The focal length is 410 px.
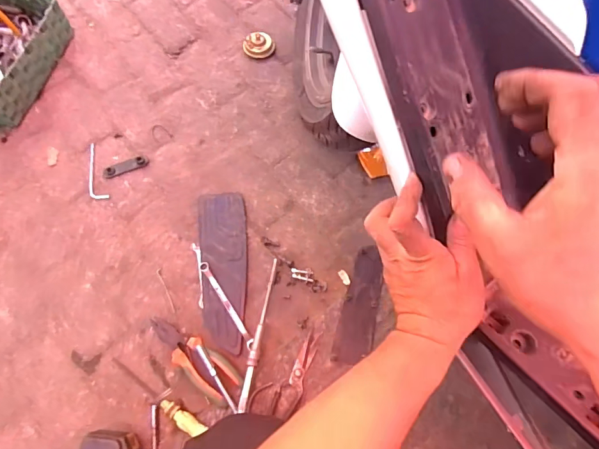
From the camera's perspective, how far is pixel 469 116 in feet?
1.208

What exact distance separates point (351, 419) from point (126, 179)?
2.454 feet

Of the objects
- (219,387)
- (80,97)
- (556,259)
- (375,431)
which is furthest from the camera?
(80,97)

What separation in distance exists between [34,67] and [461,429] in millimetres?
1137

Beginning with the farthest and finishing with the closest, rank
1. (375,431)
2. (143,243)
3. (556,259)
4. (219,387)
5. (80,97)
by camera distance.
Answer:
(80,97) → (143,243) → (219,387) → (375,431) → (556,259)

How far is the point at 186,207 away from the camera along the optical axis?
870 mm

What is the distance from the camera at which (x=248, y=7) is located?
1.069 m

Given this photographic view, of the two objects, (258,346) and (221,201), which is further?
(221,201)

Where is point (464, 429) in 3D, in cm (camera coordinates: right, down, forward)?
(28.3, 35.3, 70.1)

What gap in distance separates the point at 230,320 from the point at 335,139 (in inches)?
15.15

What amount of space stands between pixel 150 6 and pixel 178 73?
242 millimetres

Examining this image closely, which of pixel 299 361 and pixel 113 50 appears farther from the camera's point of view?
pixel 113 50

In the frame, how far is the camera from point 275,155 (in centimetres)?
91.4

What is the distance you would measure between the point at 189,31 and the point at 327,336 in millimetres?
827

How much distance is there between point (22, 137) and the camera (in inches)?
36.38

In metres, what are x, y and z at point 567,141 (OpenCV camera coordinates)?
(0.132, -0.041, 0.202)

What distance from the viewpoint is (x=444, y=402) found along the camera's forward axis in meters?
0.720

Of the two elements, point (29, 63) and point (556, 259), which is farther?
point (29, 63)

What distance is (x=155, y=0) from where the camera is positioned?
1082 mm

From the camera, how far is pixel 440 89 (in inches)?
13.43

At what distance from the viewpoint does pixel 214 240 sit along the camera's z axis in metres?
0.827

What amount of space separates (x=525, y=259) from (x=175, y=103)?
0.911 metres

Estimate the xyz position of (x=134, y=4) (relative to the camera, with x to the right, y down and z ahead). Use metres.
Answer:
(-0.437, -0.583, 1.079)
